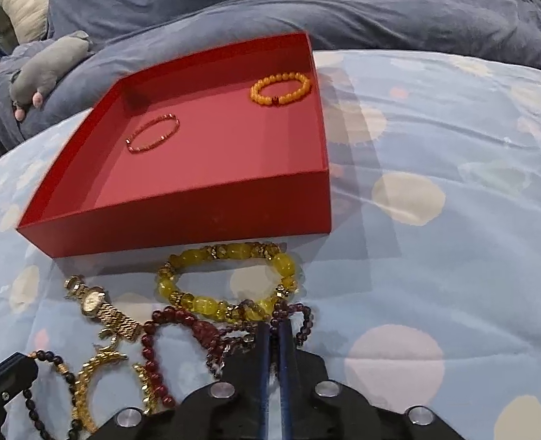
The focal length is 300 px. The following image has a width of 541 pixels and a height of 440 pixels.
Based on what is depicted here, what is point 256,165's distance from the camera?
225 mm

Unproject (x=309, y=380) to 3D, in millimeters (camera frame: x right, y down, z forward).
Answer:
(12, 47, 79)

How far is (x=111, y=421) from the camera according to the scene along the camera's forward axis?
5.5 centimetres

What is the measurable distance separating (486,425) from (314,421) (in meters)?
0.104

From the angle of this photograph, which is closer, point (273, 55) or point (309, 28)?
point (273, 55)

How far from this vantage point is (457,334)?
0.121m

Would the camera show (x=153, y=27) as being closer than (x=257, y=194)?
No

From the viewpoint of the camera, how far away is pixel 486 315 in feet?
0.398

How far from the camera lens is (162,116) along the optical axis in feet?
1.019

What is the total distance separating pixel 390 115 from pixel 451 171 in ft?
0.259

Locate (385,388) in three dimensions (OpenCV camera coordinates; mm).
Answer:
(53, 76, 115)

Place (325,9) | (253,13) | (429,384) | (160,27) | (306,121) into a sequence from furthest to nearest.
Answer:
(160,27), (253,13), (325,9), (306,121), (429,384)

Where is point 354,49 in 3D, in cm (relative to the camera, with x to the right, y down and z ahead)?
(21.6, -45.7, 67.8)

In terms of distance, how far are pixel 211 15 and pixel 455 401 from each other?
105.6 cm

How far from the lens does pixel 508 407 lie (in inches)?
3.50

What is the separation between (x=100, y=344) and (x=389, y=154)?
23.8 centimetres

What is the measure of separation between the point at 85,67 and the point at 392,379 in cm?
124.5

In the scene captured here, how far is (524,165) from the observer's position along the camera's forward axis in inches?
6.98

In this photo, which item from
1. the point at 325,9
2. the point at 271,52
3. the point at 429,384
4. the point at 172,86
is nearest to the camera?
the point at 429,384

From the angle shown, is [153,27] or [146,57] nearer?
[146,57]

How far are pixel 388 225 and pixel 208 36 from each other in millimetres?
797

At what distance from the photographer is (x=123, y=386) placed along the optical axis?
0.138 meters

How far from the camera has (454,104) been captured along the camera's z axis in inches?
9.33
